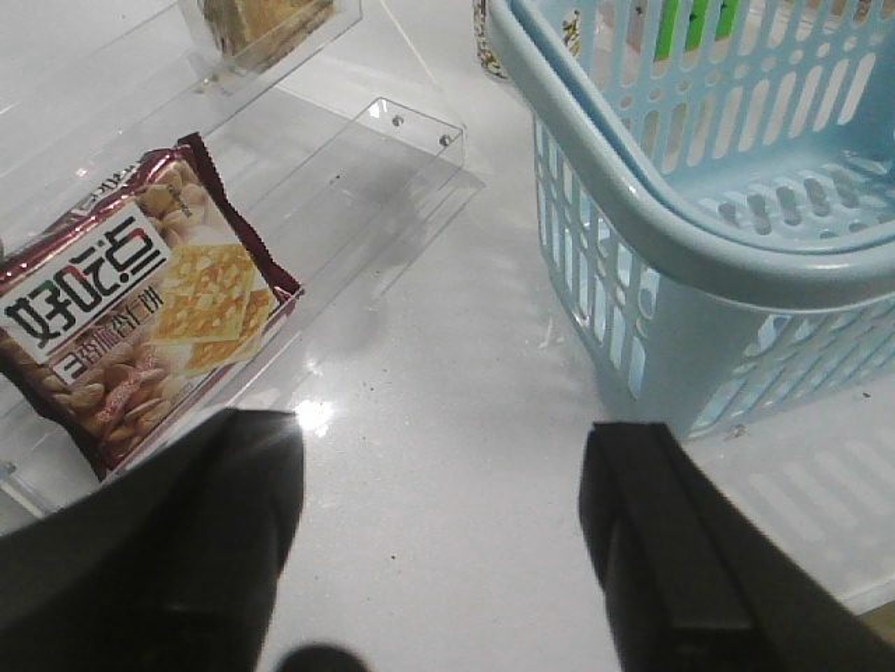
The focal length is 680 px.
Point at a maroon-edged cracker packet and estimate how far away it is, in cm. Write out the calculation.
Pixel: (133, 314)
Opposite edges: (20, 390), (251, 227)
Span in the image = sqrt((251 - 20)^2 + (390 - 227)^2) = 283 px
Actual span ≈ 13.9 cm
Depth = focal length * actual span / span in the image = 680 * 13.9 / 283 = 33.4 cm
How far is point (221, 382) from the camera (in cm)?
39.3
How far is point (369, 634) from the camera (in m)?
0.323
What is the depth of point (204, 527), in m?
0.086
